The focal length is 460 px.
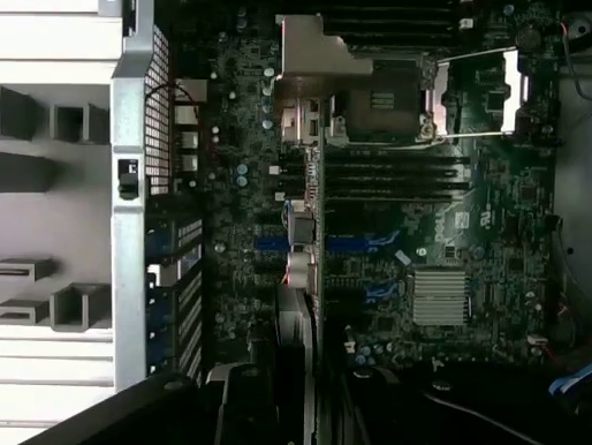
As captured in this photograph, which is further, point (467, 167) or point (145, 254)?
point (467, 167)

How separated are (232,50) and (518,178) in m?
0.254

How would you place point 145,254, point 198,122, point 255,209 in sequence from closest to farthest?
point 145,254
point 198,122
point 255,209

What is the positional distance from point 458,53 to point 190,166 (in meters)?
0.231

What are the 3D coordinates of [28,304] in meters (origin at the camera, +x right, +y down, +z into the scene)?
(-0.223, 0.069, 0.366)

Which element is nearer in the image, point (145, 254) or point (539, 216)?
point (145, 254)

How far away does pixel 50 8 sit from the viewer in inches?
14.48

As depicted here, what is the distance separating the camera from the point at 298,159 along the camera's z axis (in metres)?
0.362

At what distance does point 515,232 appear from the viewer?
0.377m

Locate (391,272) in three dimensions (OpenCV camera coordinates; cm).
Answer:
(7.7, 4.1, 37.6)

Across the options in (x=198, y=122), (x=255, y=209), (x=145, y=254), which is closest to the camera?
(x=145, y=254)

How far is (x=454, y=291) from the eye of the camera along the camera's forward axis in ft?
1.229

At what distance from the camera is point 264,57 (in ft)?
1.172

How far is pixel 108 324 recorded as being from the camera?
38.6 cm

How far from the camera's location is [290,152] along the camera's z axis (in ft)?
1.186

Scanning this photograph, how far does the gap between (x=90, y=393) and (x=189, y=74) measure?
28.8 cm

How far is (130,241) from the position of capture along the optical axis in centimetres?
21.9

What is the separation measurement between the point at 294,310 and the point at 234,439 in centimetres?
6.8

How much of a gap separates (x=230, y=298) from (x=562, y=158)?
30.3 centimetres

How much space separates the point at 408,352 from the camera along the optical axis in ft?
1.255

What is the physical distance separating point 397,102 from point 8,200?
0.337 m

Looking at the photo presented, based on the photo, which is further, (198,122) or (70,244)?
(70,244)

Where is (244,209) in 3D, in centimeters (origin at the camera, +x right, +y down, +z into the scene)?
(-4.2, -1.1, 36.8)
